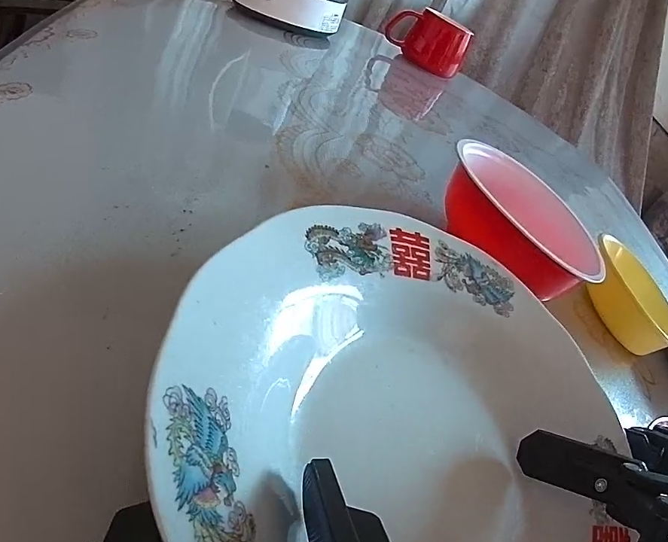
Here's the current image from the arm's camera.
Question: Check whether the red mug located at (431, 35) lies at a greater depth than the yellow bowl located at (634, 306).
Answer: Yes.

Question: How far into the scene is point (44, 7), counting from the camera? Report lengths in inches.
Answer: It's roughly 46.1 inches from the lens.

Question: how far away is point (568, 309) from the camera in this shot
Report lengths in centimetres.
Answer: The depth is 31.1 centimetres.

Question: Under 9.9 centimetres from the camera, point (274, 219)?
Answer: No.

